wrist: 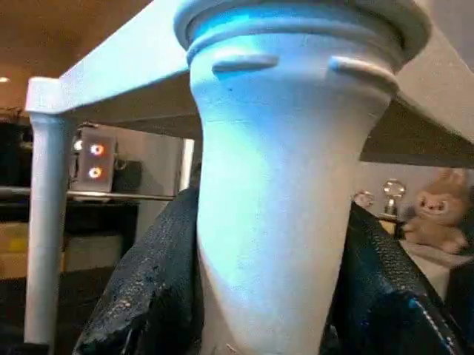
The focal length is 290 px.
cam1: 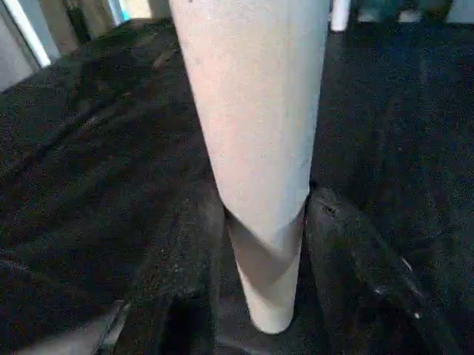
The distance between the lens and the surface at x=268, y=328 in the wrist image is 7.1 cm.
